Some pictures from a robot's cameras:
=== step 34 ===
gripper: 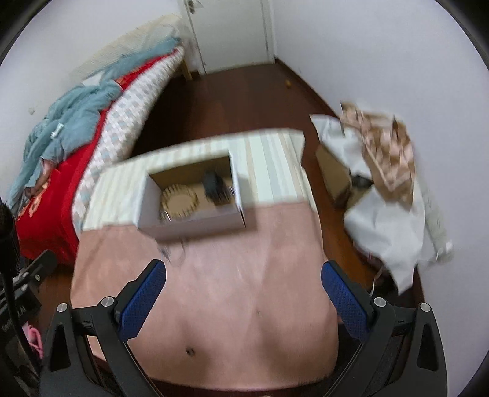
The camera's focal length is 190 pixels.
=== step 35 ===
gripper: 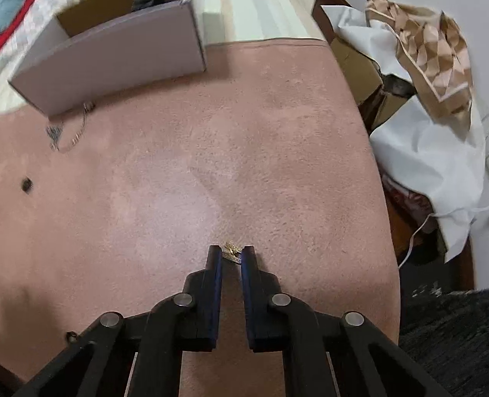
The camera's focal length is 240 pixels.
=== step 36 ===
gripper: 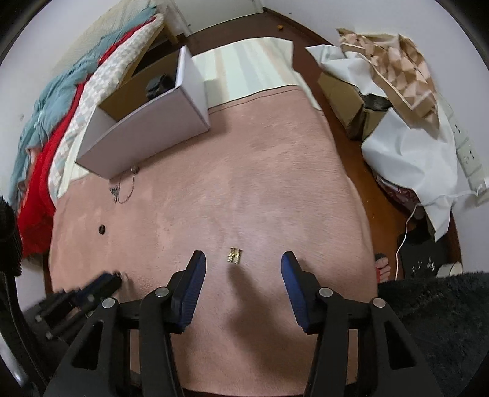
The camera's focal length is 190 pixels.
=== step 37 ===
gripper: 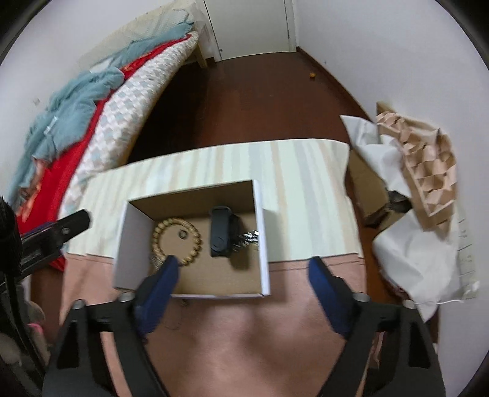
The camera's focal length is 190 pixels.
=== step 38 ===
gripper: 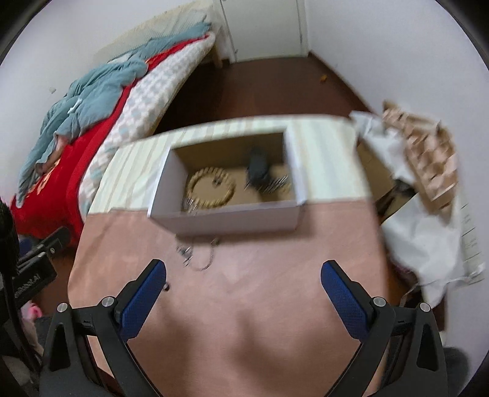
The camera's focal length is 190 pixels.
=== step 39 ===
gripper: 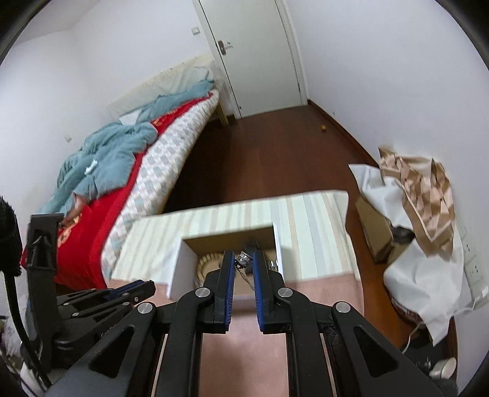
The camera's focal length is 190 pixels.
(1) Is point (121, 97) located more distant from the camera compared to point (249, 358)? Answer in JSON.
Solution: {"result": true}
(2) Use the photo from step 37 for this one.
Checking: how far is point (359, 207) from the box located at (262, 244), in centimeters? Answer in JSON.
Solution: {"result_cm": 59.9}
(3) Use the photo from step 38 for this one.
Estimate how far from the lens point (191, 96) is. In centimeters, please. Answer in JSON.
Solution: {"result_cm": 139.2}
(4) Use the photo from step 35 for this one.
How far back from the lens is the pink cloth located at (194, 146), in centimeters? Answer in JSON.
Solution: {"result_cm": 15.2}
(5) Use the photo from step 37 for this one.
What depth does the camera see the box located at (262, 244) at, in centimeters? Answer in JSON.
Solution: {"result_cm": 16.4}
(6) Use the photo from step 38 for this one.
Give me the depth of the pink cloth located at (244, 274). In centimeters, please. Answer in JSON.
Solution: {"result_cm": 22.1}
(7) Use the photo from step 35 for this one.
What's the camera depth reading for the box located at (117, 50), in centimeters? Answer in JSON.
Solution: {"result_cm": 13.1}
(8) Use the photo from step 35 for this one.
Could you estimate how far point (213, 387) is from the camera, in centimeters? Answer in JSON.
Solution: {"result_cm": 10.7}
